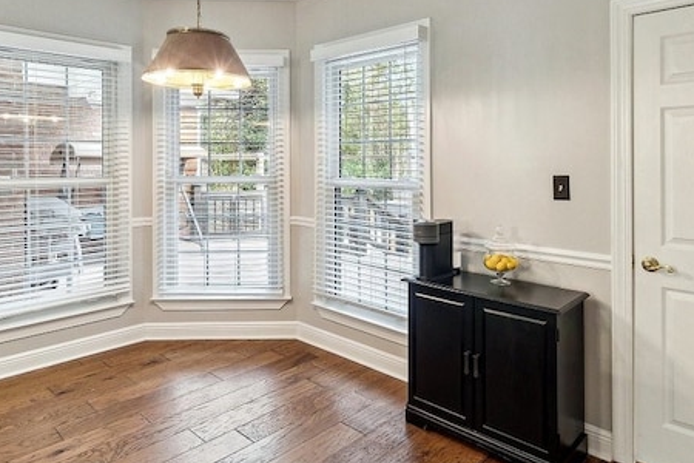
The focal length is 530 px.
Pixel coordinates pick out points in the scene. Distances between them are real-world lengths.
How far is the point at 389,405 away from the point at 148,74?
2.21 m

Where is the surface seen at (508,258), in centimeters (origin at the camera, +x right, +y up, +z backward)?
(82, -14, -270)

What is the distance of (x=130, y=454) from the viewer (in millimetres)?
2549

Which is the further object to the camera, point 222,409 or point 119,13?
point 119,13

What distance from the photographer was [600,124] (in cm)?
252

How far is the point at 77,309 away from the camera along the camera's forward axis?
382cm

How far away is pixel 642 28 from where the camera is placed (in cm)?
238

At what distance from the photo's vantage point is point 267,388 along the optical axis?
3.32m

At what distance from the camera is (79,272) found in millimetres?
3811

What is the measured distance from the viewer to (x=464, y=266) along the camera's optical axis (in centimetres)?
308

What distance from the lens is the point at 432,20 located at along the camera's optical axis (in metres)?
3.18

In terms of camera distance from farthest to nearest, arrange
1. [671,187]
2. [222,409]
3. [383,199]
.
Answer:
[383,199], [222,409], [671,187]

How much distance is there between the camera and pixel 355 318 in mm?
3762

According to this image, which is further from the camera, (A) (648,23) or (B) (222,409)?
(B) (222,409)

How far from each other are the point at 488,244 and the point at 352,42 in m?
1.68

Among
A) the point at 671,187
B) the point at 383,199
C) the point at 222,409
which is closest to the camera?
the point at 671,187

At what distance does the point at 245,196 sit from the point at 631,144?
270cm

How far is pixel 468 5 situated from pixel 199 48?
1.56m

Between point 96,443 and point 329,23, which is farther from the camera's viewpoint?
point 329,23

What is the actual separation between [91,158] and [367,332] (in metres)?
2.35

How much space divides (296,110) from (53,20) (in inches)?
69.2

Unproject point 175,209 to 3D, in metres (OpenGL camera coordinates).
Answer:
(-1.35, 0.17, -4.11)

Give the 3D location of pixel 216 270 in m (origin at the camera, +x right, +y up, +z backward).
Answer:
(-1.03, -0.31, -4.15)
